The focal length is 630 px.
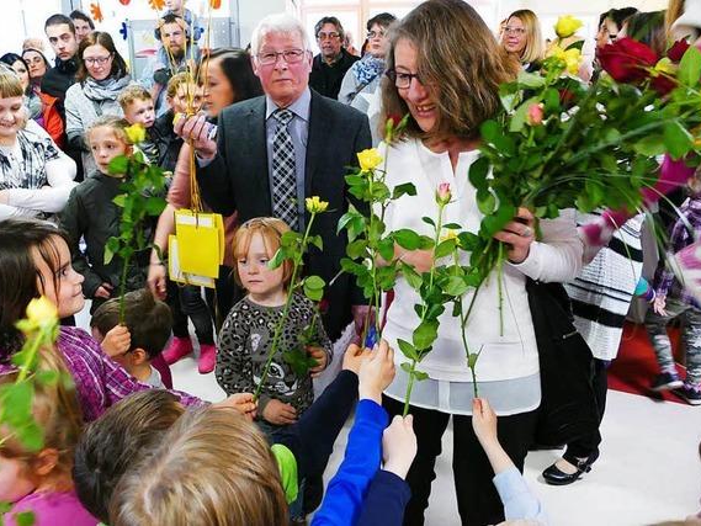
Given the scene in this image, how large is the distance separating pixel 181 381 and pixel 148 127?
126cm

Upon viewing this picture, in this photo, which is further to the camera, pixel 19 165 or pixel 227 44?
pixel 227 44

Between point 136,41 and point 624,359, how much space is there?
5400mm

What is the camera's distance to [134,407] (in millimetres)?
1057

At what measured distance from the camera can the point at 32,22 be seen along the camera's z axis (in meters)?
6.86

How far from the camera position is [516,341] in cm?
131

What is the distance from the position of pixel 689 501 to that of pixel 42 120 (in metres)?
4.11

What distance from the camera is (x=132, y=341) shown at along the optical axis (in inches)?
77.4

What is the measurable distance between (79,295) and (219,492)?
70 cm

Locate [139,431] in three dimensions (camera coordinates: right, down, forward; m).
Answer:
(-0.34, 0.27, 1.02)

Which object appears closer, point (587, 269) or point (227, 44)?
point (587, 269)

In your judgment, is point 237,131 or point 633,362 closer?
point 237,131

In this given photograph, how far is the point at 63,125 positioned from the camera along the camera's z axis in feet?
13.7

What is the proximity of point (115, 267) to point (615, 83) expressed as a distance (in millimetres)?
2305

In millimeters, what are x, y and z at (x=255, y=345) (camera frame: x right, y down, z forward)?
(-274, 239, 1832)

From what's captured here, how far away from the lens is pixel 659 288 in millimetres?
2840

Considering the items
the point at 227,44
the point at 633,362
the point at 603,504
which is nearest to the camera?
the point at 603,504

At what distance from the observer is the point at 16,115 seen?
259cm

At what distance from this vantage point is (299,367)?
171cm

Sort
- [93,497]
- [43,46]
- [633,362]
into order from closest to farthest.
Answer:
[93,497] < [633,362] < [43,46]

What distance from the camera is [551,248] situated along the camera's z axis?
1.26 m

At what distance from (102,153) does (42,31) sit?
207 inches

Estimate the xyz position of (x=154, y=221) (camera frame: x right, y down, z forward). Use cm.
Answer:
(-86, -18, 280)
